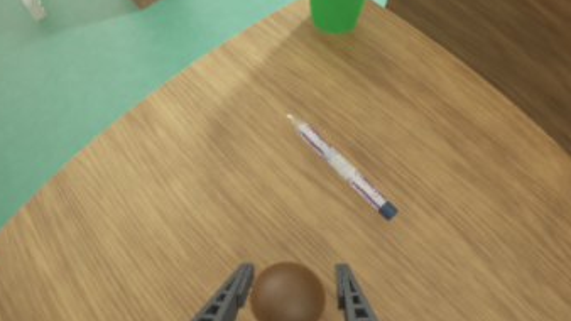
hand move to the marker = Right: 34 mm, up: 16 mm and forward: 164 mm.
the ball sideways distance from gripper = Left: 10 mm.
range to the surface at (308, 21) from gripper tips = 340 mm.
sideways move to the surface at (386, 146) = Right: 76 mm.
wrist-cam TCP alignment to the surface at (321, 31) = Right: 14 mm and up: 164 mm.
